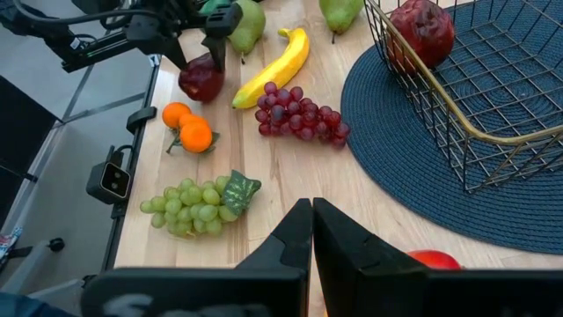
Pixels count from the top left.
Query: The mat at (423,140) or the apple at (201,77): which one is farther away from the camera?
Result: The apple.
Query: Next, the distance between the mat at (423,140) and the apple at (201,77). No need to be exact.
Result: Around 34 cm.
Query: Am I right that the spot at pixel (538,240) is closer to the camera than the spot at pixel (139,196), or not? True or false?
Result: True.
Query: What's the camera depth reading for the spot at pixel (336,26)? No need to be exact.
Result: Around 47 cm.
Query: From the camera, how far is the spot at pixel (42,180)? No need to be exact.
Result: Around 189 cm.
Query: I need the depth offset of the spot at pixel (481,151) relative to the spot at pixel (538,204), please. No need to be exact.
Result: Around 4 cm.
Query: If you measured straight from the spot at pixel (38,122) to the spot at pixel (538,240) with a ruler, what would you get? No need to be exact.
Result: Around 273 cm.
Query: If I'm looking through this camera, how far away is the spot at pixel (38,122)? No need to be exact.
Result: Around 205 cm.
